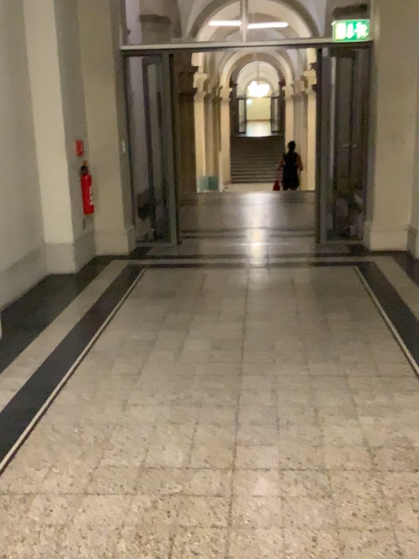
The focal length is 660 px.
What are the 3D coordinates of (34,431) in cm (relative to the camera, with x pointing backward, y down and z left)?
(-323, 73, 85)

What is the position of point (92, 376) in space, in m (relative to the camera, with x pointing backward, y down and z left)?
(-3.85, 0.56, 0.68)

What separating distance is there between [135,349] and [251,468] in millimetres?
1595

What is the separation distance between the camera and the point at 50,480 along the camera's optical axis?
9.22 ft

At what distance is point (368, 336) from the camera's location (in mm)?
4332

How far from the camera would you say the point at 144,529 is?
2472 mm

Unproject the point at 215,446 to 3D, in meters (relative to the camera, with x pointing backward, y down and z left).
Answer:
(-3.04, 0.76, -0.03)

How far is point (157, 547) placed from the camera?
2.37 meters

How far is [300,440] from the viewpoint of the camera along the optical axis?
307 centimetres

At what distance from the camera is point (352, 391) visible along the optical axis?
3547 mm

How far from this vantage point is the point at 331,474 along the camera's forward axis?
2.79 meters

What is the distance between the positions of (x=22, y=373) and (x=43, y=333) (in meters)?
0.69

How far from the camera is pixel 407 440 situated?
9.93 feet

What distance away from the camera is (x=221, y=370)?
3897 mm
